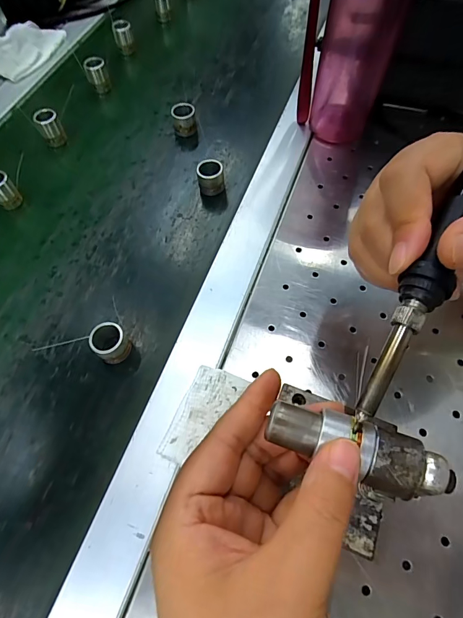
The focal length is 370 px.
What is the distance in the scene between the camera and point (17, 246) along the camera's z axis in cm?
34.0

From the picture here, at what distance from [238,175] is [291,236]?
189 mm

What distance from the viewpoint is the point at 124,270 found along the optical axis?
32.0 centimetres

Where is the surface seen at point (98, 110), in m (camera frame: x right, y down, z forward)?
(-0.160, -0.239, 0.448)

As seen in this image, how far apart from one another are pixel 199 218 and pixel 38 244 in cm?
14.9

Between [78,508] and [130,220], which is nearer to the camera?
[78,508]

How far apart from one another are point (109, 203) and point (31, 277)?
0.099m

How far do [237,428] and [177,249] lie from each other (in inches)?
7.62

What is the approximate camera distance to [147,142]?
399 mm

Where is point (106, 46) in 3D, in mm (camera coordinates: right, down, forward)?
(-162, -339, 481)

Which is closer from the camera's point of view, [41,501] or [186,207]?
[41,501]

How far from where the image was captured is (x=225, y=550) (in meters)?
0.139

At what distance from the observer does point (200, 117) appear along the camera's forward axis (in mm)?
398

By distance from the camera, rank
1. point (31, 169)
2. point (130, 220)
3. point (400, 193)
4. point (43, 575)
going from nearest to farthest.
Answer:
point (400, 193) < point (43, 575) < point (130, 220) < point (31, 169)

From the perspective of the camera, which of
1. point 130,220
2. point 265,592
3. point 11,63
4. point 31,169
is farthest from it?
point 11,63

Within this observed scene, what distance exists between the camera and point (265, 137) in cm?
38.7

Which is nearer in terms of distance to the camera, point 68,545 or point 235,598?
point 235,598

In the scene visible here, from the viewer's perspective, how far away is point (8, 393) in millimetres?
277

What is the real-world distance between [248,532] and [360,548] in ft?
0.290

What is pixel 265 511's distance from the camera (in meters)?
0.184

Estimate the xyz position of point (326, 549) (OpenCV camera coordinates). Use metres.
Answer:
(0.032, 0.080, 0.124)

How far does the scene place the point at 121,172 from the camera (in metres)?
0.374

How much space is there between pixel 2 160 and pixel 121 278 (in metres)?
0.209
